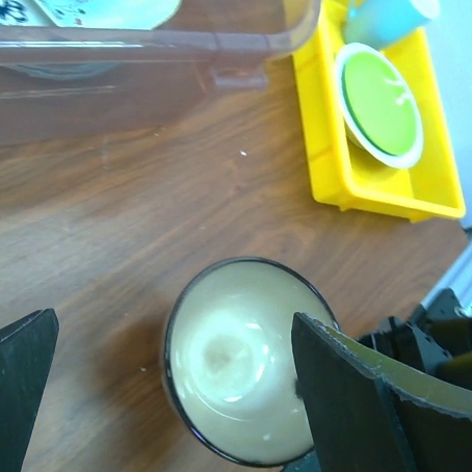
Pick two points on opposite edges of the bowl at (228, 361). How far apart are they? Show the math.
Real size ~ 12.3 cm
Opposite edges: (224, 457), (266, 258)
Size in pixels = sqrt((266 - 224)**2 + (457 - 258)**2) = 203 px
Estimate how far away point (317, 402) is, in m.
0.117
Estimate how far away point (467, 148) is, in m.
0.661
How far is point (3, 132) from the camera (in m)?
0.289
